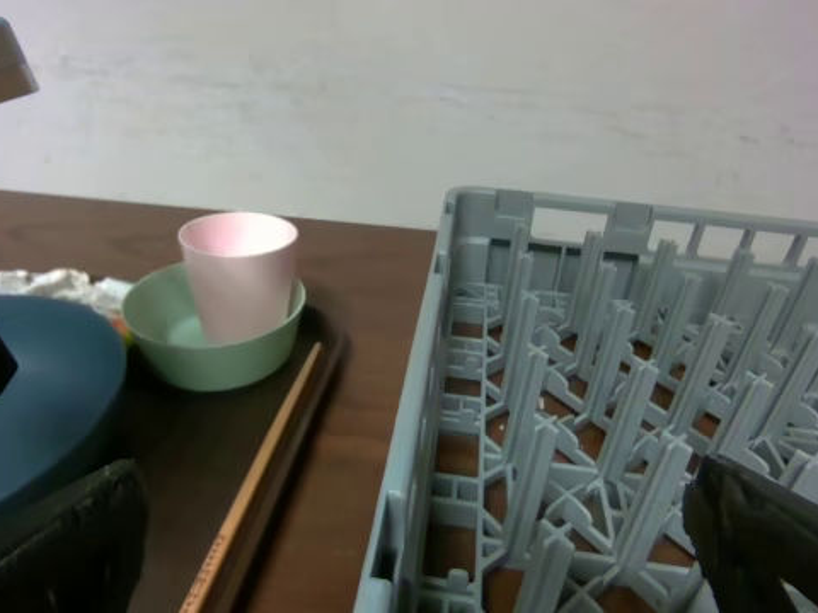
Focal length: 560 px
The fingertips would draw level with the small pink cup @ 232,283 after a forward move of 24 cm.
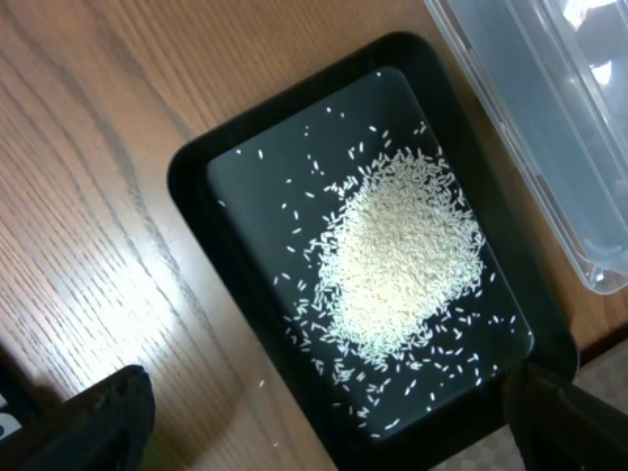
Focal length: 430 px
The fingertips would draw level with the black tray @ 385,85 after a forward move of 24 cm.
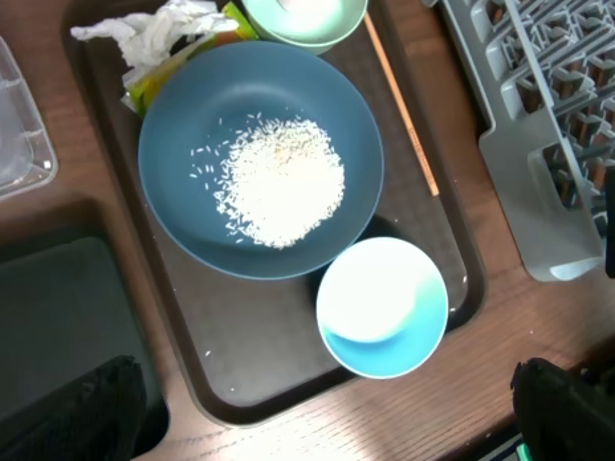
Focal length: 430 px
The fingertips would draw level with the black tray @ 260,362 after a forward move of 22 cm.
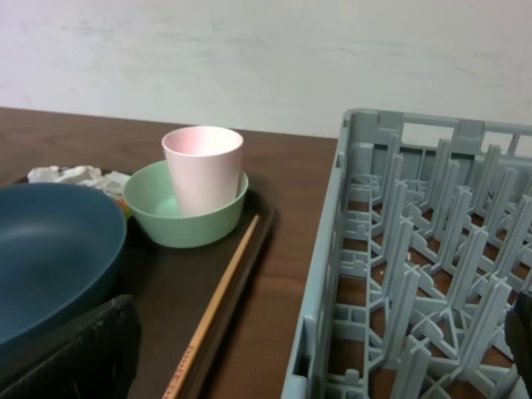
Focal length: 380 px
The fingertips would draw level with the small pink cup @ 201,166 after a forward move of 24 cm.
